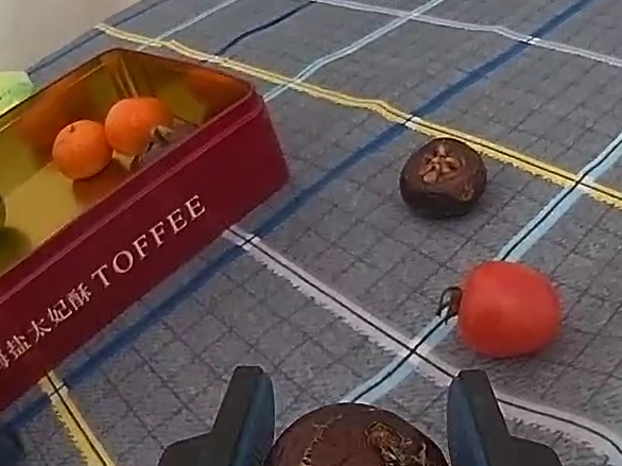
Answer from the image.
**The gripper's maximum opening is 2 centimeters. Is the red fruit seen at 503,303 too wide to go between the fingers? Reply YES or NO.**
YES

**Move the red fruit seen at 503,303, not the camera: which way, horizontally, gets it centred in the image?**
left

